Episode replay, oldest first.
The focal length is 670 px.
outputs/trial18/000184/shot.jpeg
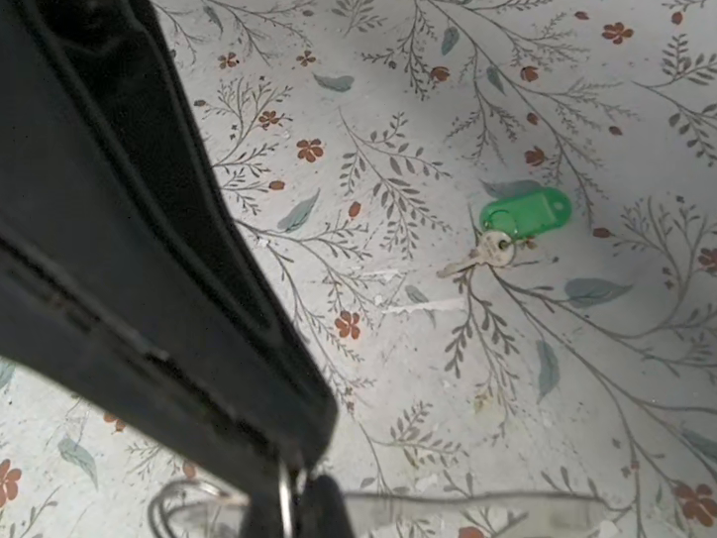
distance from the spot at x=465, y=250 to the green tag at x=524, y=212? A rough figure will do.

~4 centimetres

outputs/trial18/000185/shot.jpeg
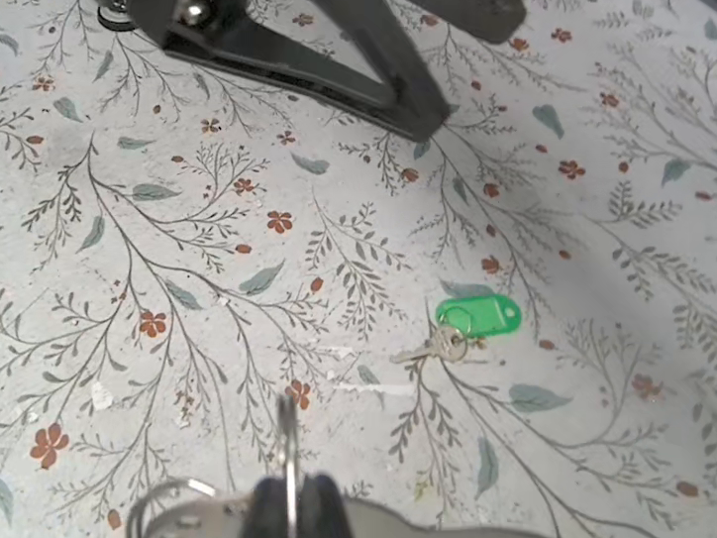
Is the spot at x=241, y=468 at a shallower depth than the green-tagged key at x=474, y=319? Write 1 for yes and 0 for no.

1

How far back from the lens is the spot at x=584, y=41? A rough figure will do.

~54 centimetres

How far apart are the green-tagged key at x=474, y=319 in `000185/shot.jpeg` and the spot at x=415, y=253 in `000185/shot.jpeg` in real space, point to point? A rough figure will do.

~5 centimetres

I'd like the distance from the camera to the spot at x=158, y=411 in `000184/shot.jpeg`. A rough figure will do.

~8 centimetres

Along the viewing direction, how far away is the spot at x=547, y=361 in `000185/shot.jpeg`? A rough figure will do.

~38 centimetres

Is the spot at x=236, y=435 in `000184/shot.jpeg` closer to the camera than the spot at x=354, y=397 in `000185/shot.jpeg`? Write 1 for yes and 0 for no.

1

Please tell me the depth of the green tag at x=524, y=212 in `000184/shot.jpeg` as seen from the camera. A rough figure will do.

~37 centimetres

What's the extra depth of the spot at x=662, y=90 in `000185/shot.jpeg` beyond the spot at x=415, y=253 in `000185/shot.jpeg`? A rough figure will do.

~10 centimetres

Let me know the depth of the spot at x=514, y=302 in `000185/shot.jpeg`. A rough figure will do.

~40 centimetres

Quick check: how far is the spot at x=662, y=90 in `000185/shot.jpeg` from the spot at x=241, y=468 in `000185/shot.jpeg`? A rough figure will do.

~40 centimetres

